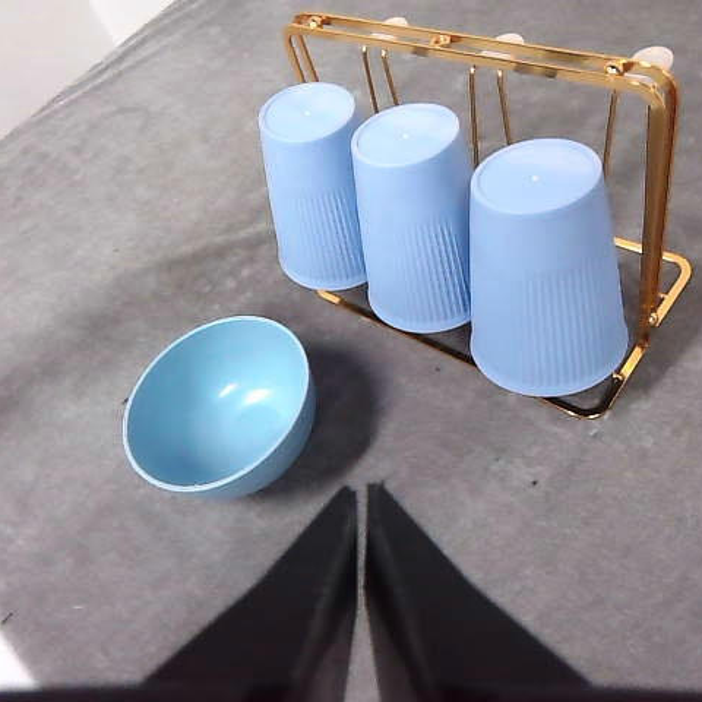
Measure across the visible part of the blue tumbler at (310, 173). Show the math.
Real size: about 12.5 cm
Endpoints: (307, 84), (315, 288)
Apparent size = sqrt((315 - 307)^2 + (288 - 84)^2) = 204 px
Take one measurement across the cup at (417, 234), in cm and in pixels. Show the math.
Real size: about 12.5 cm
Endpoints: (406, 106), (427, 331)
Apparent size = sqrt((427 - 406)^2 + (331 - 106)^2) = 226 px
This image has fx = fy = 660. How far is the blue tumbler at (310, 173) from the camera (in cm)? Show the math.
Distance from the camera = focal length * real size / apparent size = 660 * 12.5 / 204 = 40.4 cm
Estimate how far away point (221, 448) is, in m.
0.427
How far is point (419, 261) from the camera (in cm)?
35.5
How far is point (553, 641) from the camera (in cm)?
31.4
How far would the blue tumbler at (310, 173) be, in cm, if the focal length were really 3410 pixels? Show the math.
Distance from the camera = focal length * real size / apparent size = 3410 * 12.5 / 204 = 208.9 cm
